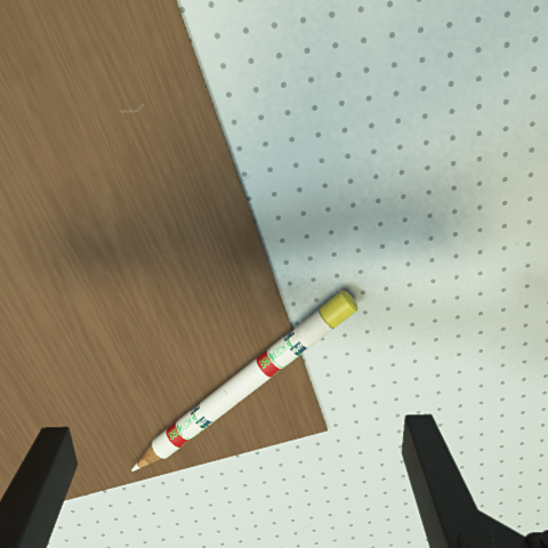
Query: What's the forward offset of the marker located at [251, 377] from the fingertips along the tool axis? [millimetres]
Result: 94
Query: Measured only along the gripper's pointing direction, how far away from the fingertips is the point at [340, 215]? [millimetres]
Result: 107
Query: Tell me whether the jaws would still fall short of the point at [303, 393] once pushed 200 mm along their axis. Answer yes or no.
Result: no
Query: Would you need to slide right to line up with the point at [31, 89]? Answer yes or no.
Result: no
Query: Left/right offset of the point at [303, 393] with respect to the end effector? [millimetres] Positive means right.
Result: 26
Query: The gripper should point straight at the point at [340, 215]. How far must it move in each in-plane direction? [millimetres] Count right and up as positive.
Result: 40, 24
Query: Distance the end effector must still advance to come level with the point at [31, 89]? [millimetres]
Result: 103
